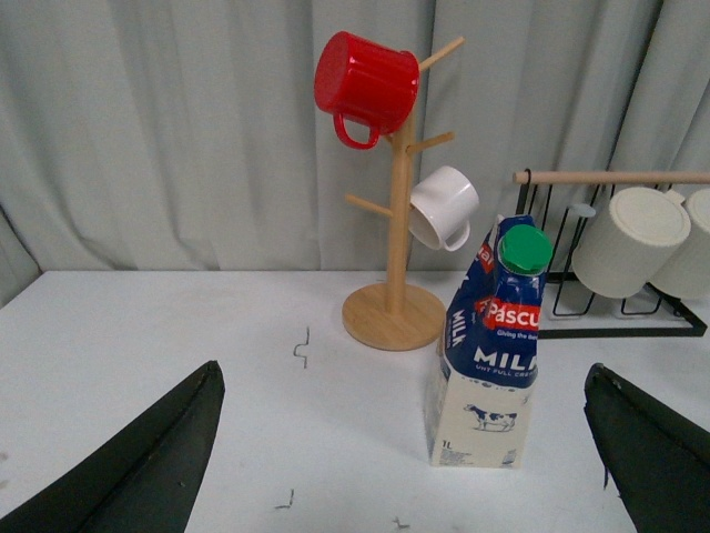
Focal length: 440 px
Could you tell me whether the green cap would fit into a gap 2 cm wide? (Y/N)
N.
Could you tell me the width of the cup at column 366, row 83? Report lengths in cm. Digits only.
8.9
Compare the cup at column 366, row 83 with the green cap: which one is closer to the camera?
green cap
